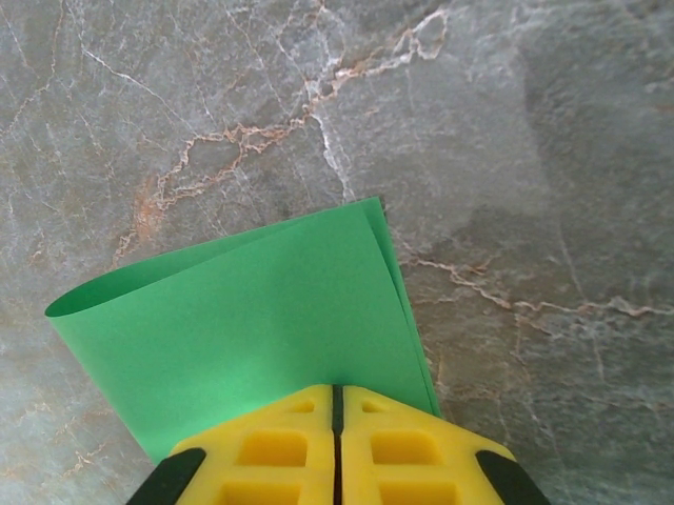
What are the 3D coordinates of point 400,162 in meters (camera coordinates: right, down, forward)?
(0.010, -0.015, 0.070)

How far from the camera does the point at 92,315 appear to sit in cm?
10.1

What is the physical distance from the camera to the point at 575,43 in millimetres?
53

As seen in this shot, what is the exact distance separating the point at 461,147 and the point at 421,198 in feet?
0.035

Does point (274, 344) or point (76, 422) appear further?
point (76, 422)

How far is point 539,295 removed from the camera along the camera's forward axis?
6.5 centimetres

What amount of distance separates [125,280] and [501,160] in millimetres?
102

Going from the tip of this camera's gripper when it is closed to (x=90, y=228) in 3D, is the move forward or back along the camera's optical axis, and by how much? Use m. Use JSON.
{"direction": "forward", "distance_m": 0.034}

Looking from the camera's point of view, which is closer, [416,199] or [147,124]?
[416,199]

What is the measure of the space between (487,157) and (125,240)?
10.2cm

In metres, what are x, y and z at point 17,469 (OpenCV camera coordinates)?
(-0.200, 0.136, 0.253)

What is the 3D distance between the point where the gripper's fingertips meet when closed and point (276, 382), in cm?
1.6

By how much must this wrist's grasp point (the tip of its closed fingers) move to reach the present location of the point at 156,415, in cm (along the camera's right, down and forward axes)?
(-5.0, 1.0, 1.7)

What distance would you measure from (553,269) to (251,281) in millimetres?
55

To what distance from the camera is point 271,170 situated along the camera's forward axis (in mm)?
85

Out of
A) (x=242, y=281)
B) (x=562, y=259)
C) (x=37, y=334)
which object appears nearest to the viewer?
(x=562, y=259)

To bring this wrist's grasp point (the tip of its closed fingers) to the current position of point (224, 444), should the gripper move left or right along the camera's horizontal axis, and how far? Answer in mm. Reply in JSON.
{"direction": "left", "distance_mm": 19}

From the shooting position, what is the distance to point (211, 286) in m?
0.087

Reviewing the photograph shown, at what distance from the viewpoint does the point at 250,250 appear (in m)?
0.082

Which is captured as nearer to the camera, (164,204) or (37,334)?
(164,204)

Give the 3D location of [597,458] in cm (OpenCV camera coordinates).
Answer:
(4.3, 3.5, 6.8)

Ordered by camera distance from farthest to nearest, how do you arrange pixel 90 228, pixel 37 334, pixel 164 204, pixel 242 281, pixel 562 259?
pixel 37 334 → pixel 90 228 → pixel 164 204 → pixel 242 281 → pixel 562 259

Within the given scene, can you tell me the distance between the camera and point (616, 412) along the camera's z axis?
0.210 feet

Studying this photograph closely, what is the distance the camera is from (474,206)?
66 millimetres

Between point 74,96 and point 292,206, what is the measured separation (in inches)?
2.98

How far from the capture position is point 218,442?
6.6 cm
